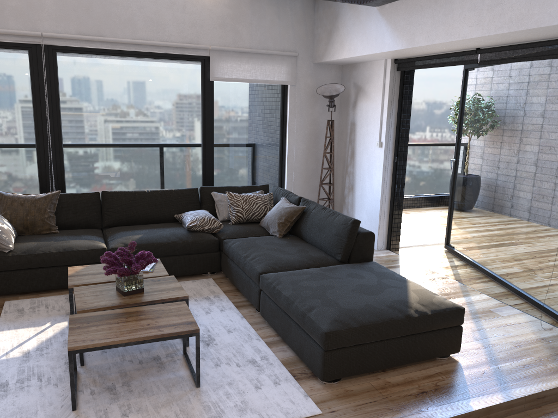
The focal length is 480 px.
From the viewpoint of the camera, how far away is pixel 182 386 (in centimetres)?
267

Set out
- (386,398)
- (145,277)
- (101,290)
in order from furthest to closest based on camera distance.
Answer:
(145,277), (101,290), (386,398)

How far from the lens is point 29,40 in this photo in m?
4.52

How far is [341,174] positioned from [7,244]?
3.73 meters

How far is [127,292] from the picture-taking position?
2995 mm

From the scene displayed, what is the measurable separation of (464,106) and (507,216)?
1433 millimetres

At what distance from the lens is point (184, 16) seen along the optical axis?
5021 mm

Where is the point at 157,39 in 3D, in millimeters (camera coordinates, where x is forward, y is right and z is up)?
(4965, -1251, 1821)

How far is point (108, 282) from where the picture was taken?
127 inches

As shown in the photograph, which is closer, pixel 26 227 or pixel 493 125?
pixel 26 227

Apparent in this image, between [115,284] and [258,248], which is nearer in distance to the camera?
[115,284]

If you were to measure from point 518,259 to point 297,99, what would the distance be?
2965 mm

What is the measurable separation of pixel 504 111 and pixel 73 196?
13.4 feet

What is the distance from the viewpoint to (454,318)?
9.74 ft

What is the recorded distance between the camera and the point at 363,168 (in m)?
5.56

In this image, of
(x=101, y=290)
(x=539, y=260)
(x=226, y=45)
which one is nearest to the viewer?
(x=101, y=290)

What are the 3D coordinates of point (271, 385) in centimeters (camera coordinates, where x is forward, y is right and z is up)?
(270, -4, -95)

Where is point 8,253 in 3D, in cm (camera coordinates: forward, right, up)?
(376, -211, -29)

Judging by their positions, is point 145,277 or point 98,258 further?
point 98,258

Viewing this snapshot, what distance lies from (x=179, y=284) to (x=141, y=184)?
2.39 metres

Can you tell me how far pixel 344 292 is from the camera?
310 centimetres

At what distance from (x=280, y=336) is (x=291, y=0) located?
12.9 ft

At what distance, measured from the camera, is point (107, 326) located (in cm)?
258
